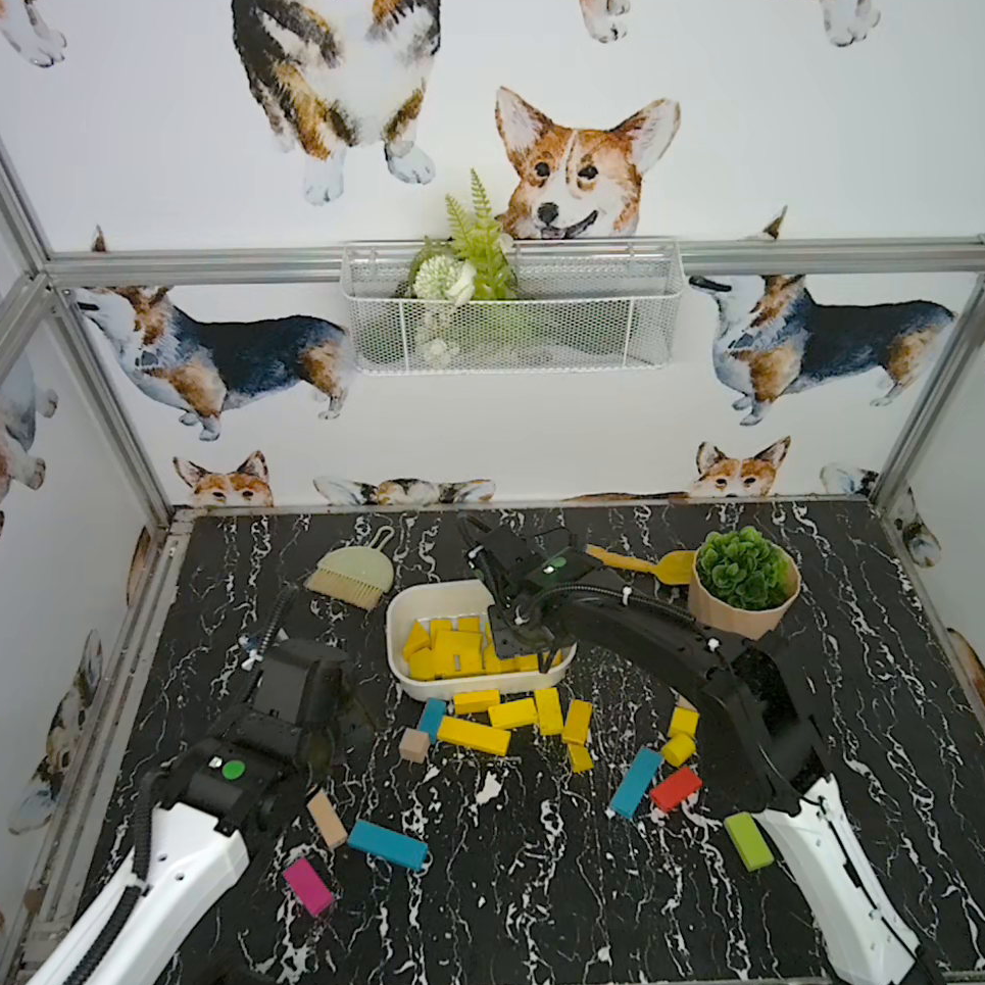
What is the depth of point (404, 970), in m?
0.806
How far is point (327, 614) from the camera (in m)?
1.108
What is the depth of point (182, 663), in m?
1.056
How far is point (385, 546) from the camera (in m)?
1.192
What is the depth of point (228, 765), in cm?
54.4
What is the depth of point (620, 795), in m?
0.915
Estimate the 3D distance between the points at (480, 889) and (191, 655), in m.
0.518
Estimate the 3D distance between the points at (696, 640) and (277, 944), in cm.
56.0
